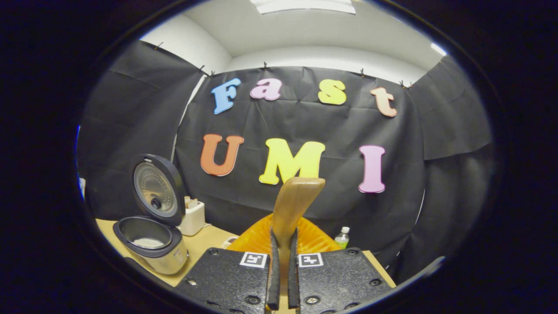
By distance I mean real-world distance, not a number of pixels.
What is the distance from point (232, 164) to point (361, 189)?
2.538 ft

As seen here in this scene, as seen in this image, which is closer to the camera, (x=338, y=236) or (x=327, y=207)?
(x=338, y=236)

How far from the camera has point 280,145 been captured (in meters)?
0.828

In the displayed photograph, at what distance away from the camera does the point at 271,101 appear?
903mm

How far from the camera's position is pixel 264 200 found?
764mm

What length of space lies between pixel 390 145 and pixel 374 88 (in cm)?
55.1

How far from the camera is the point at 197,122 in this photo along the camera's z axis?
89.8cm

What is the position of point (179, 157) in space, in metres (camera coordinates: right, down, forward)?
(-0.740, -0.025, 0.831)

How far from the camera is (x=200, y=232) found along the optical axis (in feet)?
1.840

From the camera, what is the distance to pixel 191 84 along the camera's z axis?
0.843m

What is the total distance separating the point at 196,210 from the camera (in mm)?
566

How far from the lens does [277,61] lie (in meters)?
1.185

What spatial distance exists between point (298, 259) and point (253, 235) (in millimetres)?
47

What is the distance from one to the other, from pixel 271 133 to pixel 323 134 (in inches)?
12.48

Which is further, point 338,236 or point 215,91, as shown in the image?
point 215,91

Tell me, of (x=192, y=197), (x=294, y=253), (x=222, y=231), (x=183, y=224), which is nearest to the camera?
(x=294, y=253)

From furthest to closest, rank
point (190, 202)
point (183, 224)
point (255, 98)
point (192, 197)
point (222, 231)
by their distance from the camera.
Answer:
point (255, 98)
point (192, 197)
point (222, 231)
point (190, 202)
point (183, 224)

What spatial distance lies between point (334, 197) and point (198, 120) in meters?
1.103

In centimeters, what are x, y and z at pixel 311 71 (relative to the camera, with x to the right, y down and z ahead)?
(25.2, -82.6, 91.0)

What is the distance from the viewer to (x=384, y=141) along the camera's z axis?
0.683 m

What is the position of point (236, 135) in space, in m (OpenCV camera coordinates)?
(-0.291, -0.181, 0.871)

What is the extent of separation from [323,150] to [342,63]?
1.122 metres

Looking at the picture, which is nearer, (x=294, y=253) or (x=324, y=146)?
(x=294, y=253)
